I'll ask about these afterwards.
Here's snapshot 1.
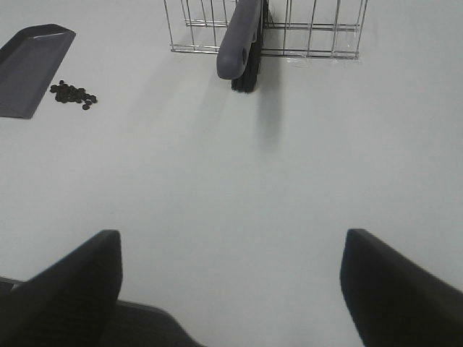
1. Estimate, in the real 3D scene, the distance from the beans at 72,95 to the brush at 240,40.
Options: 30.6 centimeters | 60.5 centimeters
30.6 centimeters
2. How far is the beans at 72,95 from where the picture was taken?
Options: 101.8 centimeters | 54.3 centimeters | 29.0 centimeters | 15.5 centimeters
54.3 centimeters
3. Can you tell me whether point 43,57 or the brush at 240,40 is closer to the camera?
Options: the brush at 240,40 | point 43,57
the brush at 240,40
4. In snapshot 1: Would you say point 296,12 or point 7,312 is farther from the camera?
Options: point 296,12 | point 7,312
point 296,12
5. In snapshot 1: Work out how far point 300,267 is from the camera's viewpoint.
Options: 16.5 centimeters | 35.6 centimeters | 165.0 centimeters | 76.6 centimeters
35.6 centimeters
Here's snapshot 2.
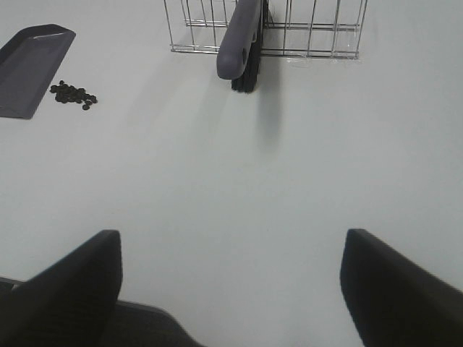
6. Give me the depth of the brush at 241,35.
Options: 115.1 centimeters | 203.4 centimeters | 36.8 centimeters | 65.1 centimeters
36.8 centimeters
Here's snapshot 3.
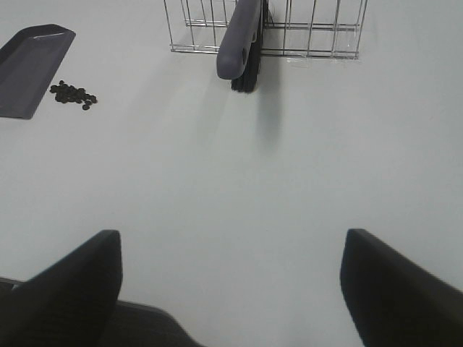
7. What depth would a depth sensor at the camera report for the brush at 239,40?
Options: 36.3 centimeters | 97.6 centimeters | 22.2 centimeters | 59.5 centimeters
36.3 centimeters
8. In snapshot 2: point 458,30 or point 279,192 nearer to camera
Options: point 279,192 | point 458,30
point 279,192
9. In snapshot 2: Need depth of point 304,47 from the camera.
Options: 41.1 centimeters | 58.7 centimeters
58.7 centimeters
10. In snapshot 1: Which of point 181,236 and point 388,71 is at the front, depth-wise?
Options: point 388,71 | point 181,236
point 181,236
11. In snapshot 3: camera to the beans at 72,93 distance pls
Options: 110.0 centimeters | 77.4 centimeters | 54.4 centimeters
54.4 centimeters
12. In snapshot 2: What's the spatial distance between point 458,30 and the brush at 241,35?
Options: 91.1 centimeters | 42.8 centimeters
42.8 centimeters
